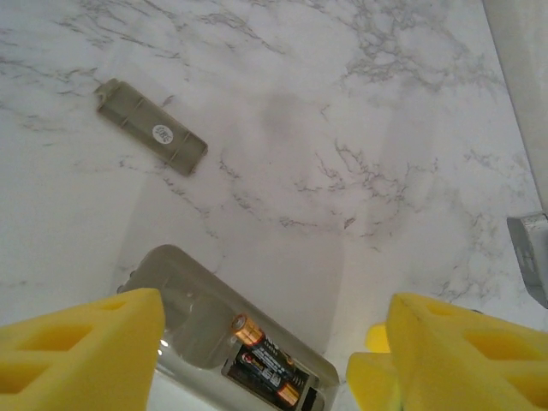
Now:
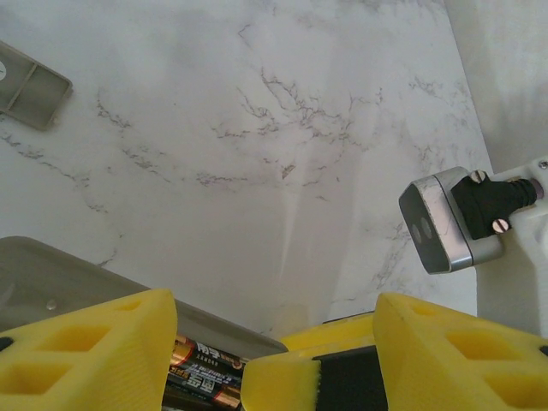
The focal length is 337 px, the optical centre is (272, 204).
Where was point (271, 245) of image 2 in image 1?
[330, 281]
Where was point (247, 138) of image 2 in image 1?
[319, 193]
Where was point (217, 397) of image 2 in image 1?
[279, 392]
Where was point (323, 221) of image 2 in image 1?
[375, 268]
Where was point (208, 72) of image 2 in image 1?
[296, 140]
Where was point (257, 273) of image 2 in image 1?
[317, 303]
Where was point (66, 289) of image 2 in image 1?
[196, 285]
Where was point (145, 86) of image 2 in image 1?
[252, 149]
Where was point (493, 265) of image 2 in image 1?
moved
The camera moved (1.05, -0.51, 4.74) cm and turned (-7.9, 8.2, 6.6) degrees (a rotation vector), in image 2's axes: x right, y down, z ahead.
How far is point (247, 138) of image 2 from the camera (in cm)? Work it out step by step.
In image 1: (319, 193)
Lens distortion: small
Corrected for the turn = (319, 193) rotated by (7.9, -8.2, -6.6) degrees = (267, 144)
Disparity in x = 267 - 247 = 20 px
Pixels from centre = 267 - 272 = -5 px
Depth = (focal length · move right - pixels from centre · move ahead) / disparity = (337 · 1.05 - (-5) · 4.74) / 20 = (353.85 - (-23.7)) / 20 = 377.55 / 20 = 18.9 cm
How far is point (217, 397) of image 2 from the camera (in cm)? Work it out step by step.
In image 1: (279, 392)
Lens distortion: small
Corrected for the turn = (279, 392) rotated by (7.9, -8.2, -6.6) degrees = (249, 336)
Disparity in y = 336 - 397 = -61 px
Pixels from centre = 336 - 204 = 132 px
Depth = (focal length · move down - pixels from centre · move ahead) / disparity = (337 · (-0.51) - 132 · 4.74) / (-61) = (-171.87 - 625.68) / (-61) = -797.55 / (-61) = 13.1 cm
